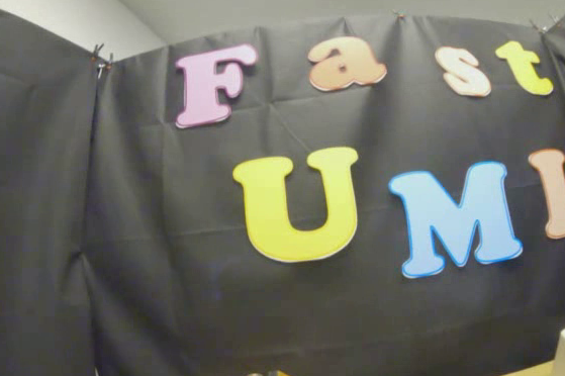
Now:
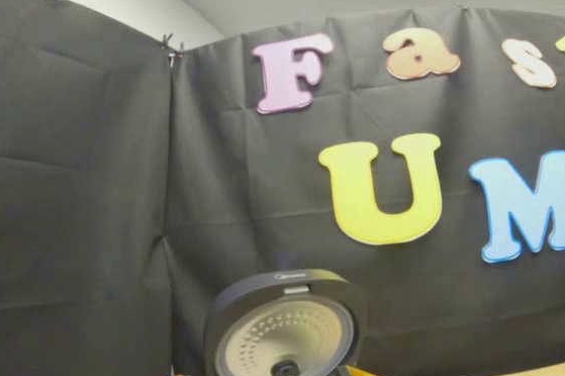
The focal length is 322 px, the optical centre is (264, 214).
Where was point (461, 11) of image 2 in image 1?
[396, 19]
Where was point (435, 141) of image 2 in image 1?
[352, 154]
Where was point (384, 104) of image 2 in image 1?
[304, 117]
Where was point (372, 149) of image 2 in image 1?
[287, 163]
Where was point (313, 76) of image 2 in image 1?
[234, 88]
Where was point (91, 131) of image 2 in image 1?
[13, 147]
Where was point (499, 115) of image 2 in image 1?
[425, 126]
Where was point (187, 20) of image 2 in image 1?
[125, 28]
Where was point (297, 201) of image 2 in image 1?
[211, 218]
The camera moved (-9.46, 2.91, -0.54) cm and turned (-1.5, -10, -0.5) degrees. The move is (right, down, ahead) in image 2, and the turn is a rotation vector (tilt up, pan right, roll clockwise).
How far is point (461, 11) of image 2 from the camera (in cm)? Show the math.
Match in image 1: (396, 19)
Lens distortion: too large to triangulate
Depth by eye: about 83.9 cm
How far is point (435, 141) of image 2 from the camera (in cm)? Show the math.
Match in image 1: (352, 154)
Lens distortion: too large to triangulate
Depth by eye: about 81.9 cm
